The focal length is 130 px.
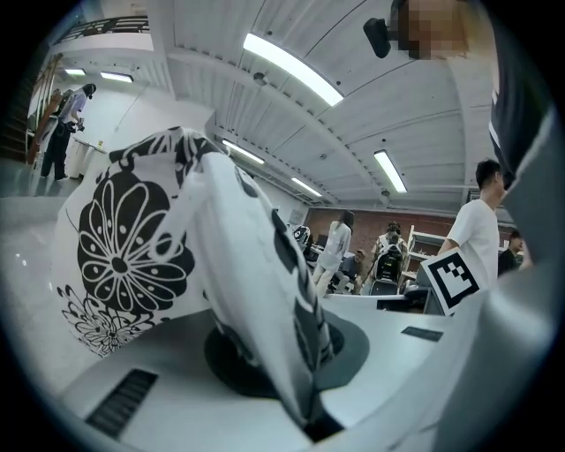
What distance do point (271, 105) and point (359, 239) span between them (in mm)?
4151

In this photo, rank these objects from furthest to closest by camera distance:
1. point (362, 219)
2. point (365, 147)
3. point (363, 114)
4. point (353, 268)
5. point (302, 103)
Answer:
1. point (362, 219)
2. point (353, 268)
3. point (365, 147)
4. point (302, 103)
5. point (363, 114)

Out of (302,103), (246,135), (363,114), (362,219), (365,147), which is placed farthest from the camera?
(362,219)

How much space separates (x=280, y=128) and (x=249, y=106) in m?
0.769

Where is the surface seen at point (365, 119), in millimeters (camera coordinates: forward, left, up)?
(1482, -1258, 1550)

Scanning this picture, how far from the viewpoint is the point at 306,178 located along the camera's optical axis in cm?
432.0

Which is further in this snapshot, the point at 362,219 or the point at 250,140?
the point at 362,219

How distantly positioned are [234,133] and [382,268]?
4.289 meters

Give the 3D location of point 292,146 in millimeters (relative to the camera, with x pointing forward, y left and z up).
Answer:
(2932, -272, 1866)

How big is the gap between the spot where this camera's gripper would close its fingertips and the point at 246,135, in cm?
388.9

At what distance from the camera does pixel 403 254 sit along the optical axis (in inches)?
49.11

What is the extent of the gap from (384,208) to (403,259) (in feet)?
9.462

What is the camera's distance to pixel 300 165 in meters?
3.710

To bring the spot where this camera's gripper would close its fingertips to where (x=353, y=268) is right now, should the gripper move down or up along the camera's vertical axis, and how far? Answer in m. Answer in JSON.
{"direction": "down", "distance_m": 0.883}

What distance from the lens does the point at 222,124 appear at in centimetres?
280.3

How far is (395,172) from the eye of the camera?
176.9cm

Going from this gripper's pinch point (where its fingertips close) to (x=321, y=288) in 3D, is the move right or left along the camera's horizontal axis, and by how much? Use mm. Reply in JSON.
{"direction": "right", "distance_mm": 561}

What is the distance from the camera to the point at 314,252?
438.5 cm

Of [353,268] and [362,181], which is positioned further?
[362,181]

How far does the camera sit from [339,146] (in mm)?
2165

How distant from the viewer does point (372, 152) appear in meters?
2.043

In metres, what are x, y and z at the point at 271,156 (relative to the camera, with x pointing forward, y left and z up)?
(3.708, 0.293, 1.991)

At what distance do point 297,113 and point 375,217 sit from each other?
11.652ft

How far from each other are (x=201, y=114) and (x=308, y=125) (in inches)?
89.64

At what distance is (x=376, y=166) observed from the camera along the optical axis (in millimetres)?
2352

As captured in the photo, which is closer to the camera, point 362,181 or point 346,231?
point 346,231

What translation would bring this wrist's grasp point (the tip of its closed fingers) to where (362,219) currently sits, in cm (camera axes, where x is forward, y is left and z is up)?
(380.0, -260.5, 18.8)
